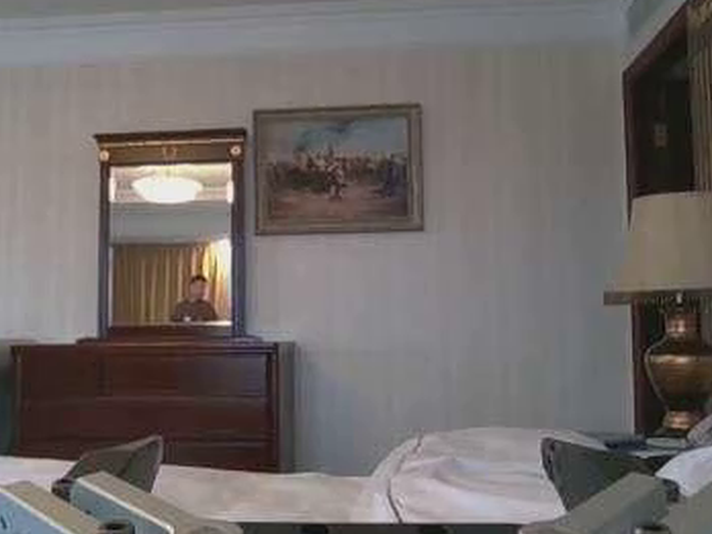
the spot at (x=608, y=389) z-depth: 354.5cm
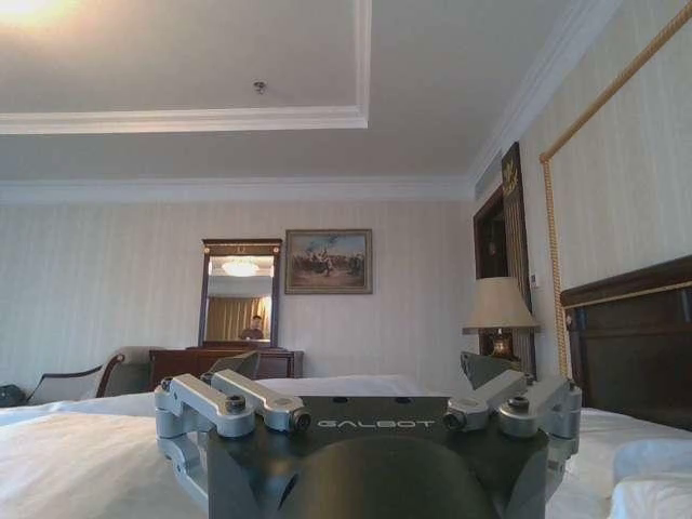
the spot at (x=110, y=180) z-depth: 391.8cm
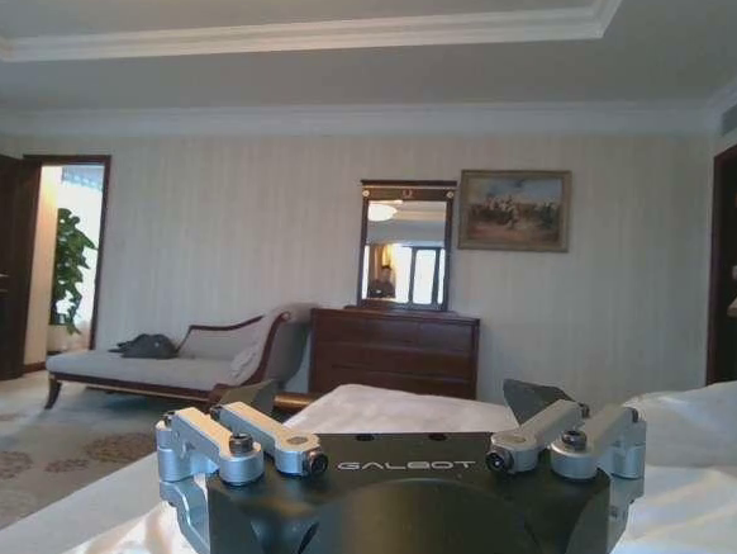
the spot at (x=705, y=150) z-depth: 339.3cm
